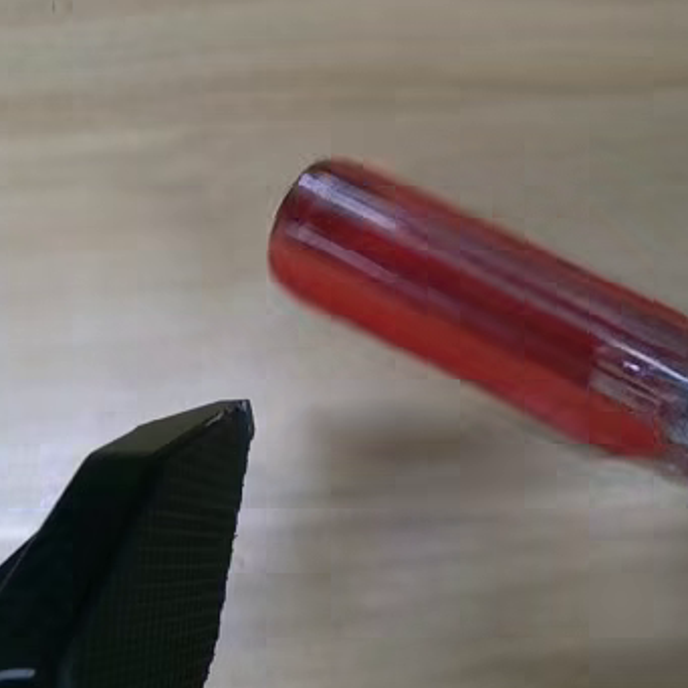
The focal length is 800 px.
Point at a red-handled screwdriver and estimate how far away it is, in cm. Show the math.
Position in the image: (588, 356)
Endpoints: (520, 409), (585, 270)
Span in pixels = √((585 - 520)² + (409 - 270)²) = 153 px
Physical span ≈ 2.5 cm
Depth = focal length × physical span / span in pixels = 800 × 2.5 / 153 = 13.1 cm
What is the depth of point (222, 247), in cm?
13.7
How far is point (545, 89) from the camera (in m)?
0.139
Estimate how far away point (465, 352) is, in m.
0.126
